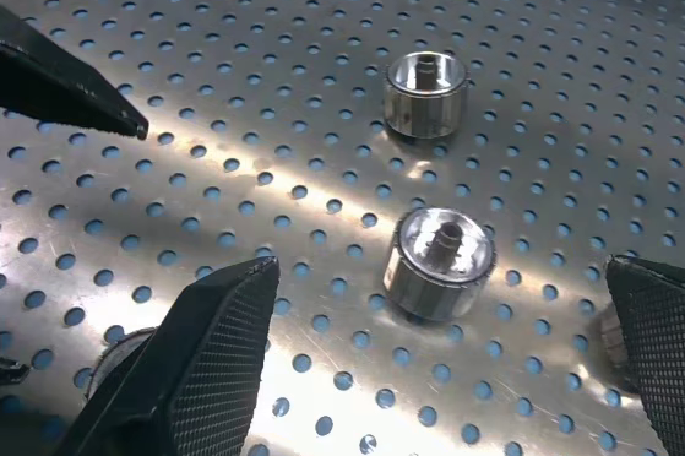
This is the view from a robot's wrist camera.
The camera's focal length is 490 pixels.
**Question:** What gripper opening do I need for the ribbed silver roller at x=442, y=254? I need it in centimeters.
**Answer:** 3.5 cm

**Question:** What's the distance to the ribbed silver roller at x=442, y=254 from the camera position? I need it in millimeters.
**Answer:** 167 mm

